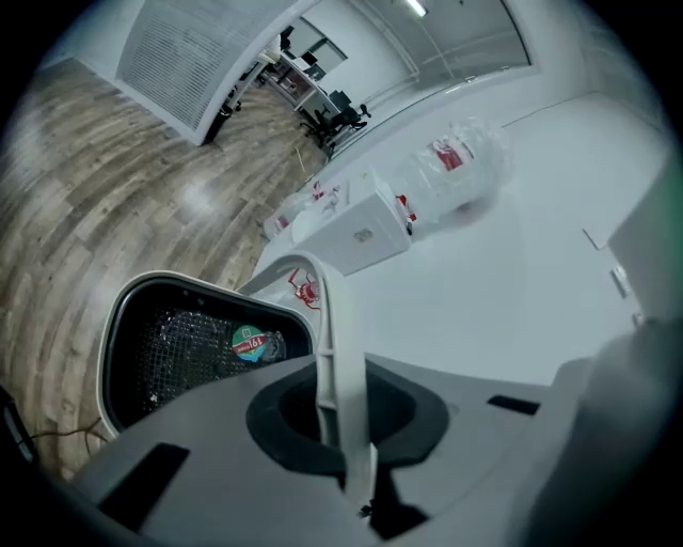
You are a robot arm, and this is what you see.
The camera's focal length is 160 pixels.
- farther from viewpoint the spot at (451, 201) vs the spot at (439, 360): spot at (451, 201)
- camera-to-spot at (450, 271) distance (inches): 18
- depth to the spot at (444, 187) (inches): 17
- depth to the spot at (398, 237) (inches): 22
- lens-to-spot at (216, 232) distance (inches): 31
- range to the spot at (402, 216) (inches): 21
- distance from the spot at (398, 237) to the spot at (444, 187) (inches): 9
